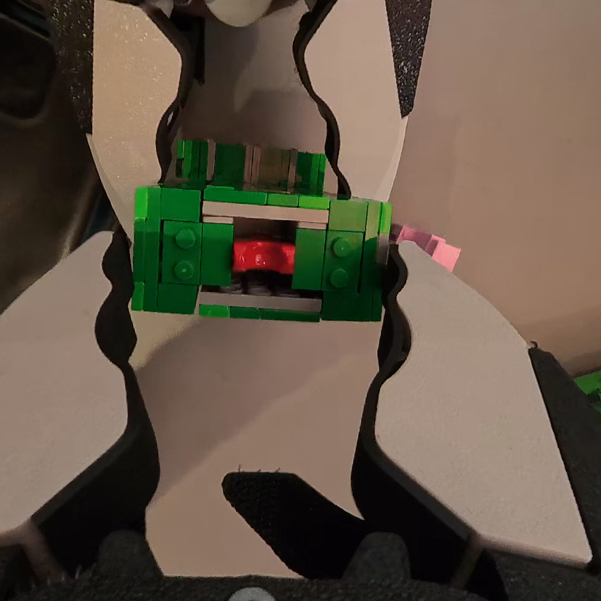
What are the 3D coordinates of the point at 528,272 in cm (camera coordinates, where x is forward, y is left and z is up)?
(30.1, -12.9, 1.7)

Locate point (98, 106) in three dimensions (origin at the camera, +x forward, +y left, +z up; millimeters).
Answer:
(146, 64, 60)

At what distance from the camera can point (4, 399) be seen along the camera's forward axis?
7.4cm

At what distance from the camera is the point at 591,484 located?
7.2 centimetres

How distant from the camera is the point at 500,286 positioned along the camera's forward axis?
30.0 cm

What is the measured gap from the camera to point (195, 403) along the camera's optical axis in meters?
0.287

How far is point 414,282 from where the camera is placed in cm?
10.9

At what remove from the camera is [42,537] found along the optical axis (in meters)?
0.060

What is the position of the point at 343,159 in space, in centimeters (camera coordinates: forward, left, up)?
(16.5, -1.3, 4.7)

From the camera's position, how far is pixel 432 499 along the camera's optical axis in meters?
0.068

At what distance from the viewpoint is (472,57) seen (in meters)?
0.264

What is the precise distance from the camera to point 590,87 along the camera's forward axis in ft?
0.915
